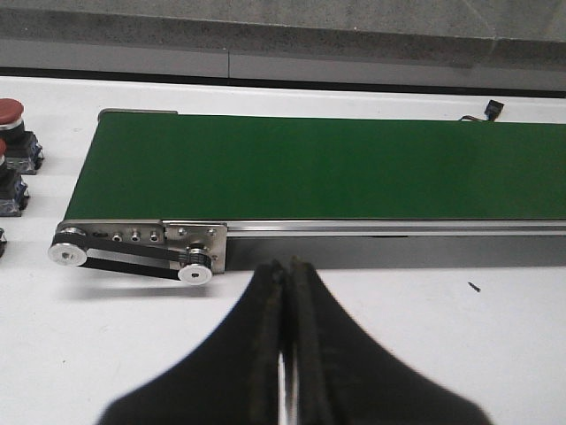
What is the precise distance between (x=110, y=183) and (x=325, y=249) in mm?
211

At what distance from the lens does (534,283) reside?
42.9 centimetres

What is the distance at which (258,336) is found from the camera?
0.260 feet

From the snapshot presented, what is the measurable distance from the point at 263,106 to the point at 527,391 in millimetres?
437

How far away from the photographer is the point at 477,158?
449 mm

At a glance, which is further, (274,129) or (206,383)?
(274,129)

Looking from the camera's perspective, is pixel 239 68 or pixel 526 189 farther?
pixel 239 68

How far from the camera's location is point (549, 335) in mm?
389

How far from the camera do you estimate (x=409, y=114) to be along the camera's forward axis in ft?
2.047

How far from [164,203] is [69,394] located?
155 mm

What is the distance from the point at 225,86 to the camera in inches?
24.83

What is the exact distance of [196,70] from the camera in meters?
0.619

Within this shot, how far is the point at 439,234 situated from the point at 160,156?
10.48 inches

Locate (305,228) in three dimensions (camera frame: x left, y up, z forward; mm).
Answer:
(-19, -31, 371)

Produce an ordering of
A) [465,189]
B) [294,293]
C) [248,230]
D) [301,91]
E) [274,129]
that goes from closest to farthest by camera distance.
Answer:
[294,293] < [248,230] < [465,189] < [274,129] < [301,91]

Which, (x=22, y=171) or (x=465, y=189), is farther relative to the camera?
(x=22, y=171)

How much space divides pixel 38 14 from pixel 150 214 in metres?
0.355

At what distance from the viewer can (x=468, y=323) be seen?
39.0 cm

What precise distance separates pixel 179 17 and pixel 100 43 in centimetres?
11.3

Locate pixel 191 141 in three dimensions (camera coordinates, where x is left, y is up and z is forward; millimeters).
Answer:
(91, 51, 427)

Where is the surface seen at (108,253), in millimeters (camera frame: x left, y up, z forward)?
(138, -48, 344)

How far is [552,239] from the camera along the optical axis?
0.471 m

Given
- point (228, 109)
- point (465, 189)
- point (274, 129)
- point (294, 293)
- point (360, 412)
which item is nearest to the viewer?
point (360, 412)
